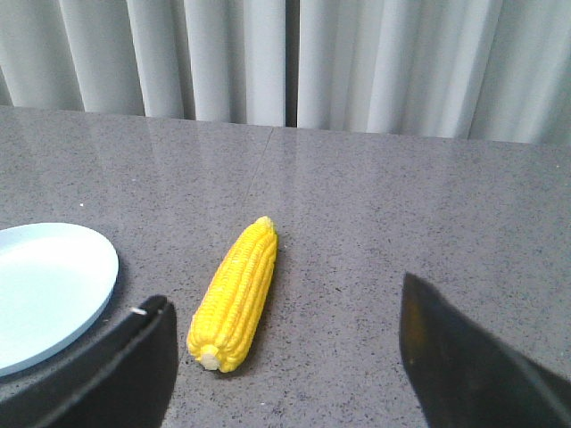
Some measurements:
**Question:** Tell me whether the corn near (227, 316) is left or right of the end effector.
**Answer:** left

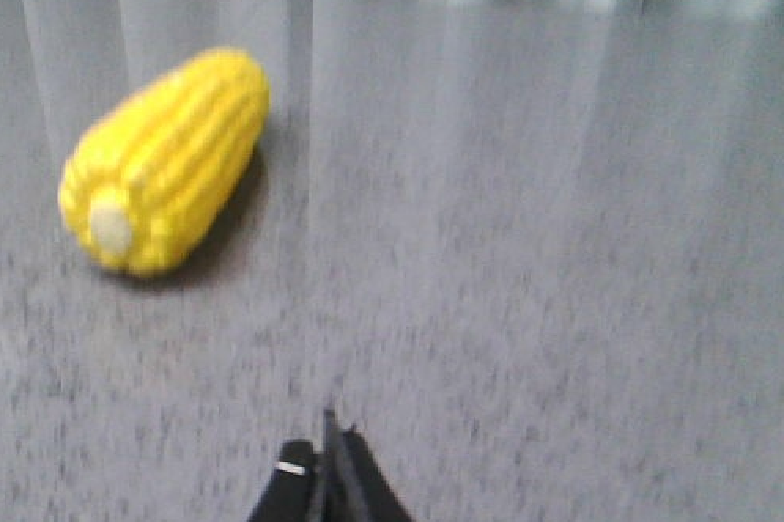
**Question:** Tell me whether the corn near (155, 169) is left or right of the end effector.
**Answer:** left

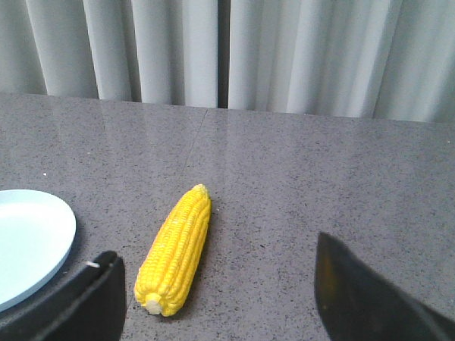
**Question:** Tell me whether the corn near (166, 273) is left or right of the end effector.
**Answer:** left

